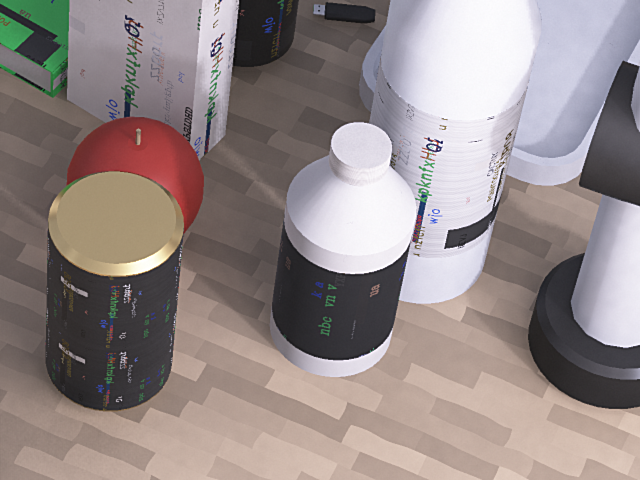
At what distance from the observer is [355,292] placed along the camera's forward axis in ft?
4.00

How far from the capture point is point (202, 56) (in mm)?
1286

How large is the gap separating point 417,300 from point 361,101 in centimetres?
14.8

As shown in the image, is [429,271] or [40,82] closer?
[429,271]

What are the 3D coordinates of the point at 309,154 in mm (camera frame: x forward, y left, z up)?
(1372, 6, 49)

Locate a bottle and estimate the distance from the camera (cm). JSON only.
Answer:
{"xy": [342, 256], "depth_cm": 119.7}

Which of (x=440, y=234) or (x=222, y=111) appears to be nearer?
(x=440, y=234)

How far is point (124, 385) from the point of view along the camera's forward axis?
1.23 meters

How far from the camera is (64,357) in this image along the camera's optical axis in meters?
1.22

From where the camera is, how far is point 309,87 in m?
1.41

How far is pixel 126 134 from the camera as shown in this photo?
1279 mm

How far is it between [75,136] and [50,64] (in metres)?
0.04

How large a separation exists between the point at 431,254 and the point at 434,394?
7.4 centimetres

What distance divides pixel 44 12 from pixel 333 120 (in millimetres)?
178

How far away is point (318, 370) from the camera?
1273 millimetres

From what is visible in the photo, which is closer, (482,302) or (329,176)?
(329,176)

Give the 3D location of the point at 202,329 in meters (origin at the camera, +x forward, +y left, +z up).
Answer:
(1.287, 0.063, -0.048)

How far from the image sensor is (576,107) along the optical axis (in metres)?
1.41
